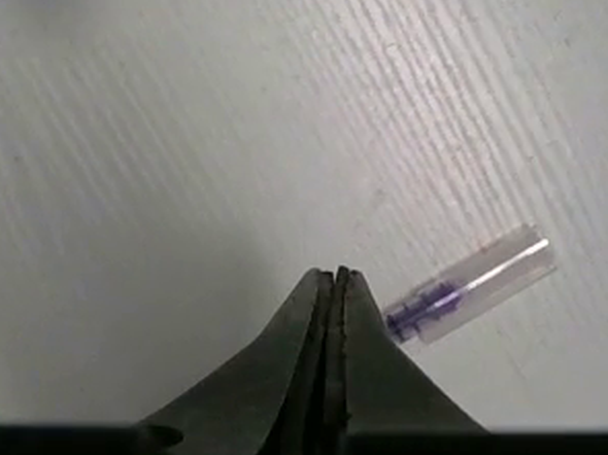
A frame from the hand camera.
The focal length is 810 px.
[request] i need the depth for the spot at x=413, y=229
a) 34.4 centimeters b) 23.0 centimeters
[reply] b
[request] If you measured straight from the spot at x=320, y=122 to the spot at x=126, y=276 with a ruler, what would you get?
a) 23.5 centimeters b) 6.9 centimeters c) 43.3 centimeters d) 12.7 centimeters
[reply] b
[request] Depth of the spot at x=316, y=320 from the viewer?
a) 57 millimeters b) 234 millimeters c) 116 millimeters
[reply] c
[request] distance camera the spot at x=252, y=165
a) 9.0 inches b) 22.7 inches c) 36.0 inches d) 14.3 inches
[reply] a
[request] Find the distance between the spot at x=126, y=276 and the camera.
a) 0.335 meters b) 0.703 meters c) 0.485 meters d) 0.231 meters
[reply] d
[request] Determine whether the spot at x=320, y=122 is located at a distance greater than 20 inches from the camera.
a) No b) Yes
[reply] a
